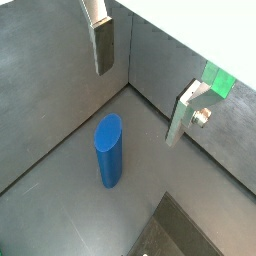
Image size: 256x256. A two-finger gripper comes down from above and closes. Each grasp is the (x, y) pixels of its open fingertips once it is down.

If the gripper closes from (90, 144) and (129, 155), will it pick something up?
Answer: Yes

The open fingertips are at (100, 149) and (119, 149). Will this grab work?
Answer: No

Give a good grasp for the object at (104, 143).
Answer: [[91, 145], [128, 147]]

